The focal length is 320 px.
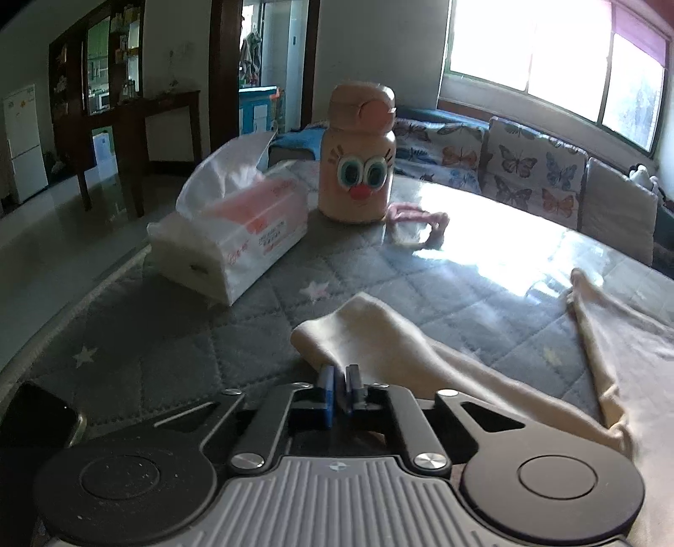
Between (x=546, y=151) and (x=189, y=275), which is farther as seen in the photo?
(x=546, y=151)

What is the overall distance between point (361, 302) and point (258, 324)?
2.86 inches

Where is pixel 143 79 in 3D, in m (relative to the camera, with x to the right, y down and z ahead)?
(-1.734, -1.908, 1.845)

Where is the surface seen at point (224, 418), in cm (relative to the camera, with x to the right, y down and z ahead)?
(-3.1, 3.3, 7.6)

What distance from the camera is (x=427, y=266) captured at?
0.287m

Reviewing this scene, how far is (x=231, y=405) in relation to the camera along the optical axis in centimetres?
8.3

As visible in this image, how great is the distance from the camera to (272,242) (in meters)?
0.250

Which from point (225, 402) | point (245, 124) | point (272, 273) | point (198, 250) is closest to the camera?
point (225, 402)

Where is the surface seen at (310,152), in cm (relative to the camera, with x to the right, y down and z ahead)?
(-11.8, -57.2, 115.5)

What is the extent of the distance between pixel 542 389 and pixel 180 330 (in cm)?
26.0

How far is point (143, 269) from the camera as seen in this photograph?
0.248 meters

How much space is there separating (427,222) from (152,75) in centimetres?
288.1

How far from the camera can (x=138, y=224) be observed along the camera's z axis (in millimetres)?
1775

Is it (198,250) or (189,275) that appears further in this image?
(189,275)

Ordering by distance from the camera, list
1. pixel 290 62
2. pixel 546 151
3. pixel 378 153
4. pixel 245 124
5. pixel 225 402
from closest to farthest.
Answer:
pixel 225 402, pixel 378 153, pixel 546 151, pixel 245 124, pixel 290 62

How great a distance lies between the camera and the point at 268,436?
6.9cm

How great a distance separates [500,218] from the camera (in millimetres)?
411

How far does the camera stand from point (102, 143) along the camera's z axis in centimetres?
260.5

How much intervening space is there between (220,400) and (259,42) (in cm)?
429.0

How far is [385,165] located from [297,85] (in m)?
3.965

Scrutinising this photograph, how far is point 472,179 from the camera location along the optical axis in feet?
4.714

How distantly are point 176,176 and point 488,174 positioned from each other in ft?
8.316

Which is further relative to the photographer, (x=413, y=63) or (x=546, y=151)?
(x=413, y=63)
